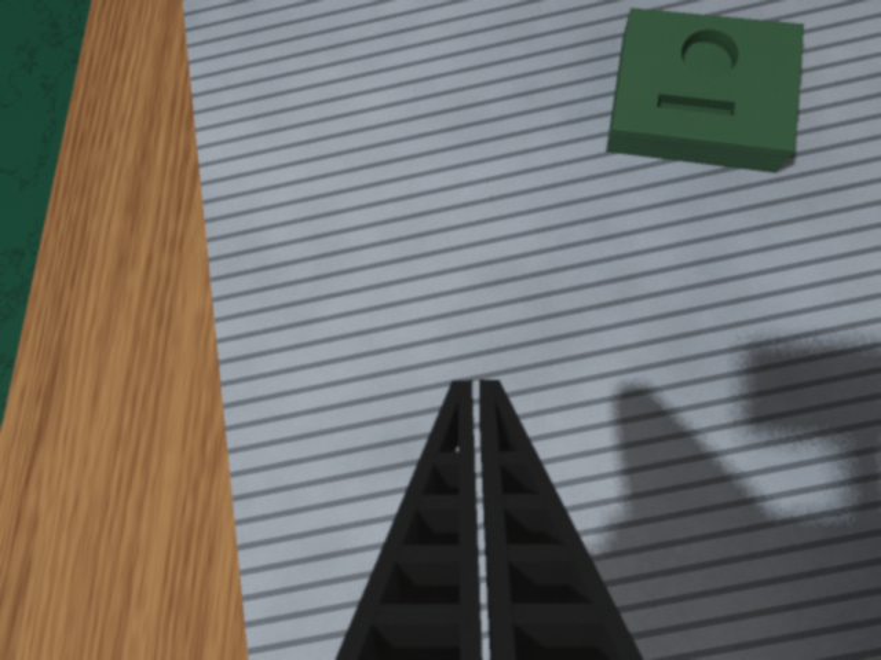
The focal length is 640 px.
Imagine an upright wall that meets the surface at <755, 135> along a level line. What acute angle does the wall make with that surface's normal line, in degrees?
0 deg

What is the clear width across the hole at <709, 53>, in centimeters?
2.1 centimeters

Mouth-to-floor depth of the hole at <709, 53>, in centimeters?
0.7 centimeters

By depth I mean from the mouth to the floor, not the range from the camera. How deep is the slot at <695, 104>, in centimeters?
0.5 centimeters

